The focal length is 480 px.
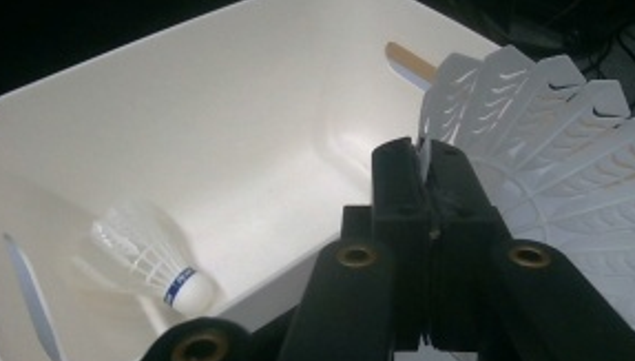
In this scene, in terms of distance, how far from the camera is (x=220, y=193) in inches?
15.17

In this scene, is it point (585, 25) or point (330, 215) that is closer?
point (330, 215)

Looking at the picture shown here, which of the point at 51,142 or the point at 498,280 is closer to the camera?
the point at 498,280

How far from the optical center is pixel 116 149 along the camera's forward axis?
1.051 ft

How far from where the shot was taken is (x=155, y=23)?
119.1 centimetres

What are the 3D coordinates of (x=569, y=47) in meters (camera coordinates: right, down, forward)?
(0.829, -0.436, 1.483)

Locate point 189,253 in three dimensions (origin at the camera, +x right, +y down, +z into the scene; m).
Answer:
(-0.091, 0.052, 0.362)

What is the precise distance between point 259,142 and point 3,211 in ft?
0.57

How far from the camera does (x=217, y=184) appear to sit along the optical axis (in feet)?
1.26

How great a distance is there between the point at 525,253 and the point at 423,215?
1.8cm

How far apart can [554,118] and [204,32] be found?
0.23 metres

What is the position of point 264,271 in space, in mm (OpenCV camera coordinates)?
(-36, 63, 347)

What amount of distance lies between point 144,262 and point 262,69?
151 millimetres

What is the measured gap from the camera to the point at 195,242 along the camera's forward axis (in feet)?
1.22

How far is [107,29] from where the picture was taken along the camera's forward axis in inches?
45.03

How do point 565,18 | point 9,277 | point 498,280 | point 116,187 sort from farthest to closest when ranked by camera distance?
point 565,18 > point 116,187 > point 9,277 > point 498,280

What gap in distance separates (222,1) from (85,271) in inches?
42.14

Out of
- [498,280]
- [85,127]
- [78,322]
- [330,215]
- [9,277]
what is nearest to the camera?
[498,280]

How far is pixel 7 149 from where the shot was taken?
0.28 metres

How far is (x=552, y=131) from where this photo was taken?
148 mm

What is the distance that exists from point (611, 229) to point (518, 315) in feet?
0.36

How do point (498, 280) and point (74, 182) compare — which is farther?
point (74, 182)

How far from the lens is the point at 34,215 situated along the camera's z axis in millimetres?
292
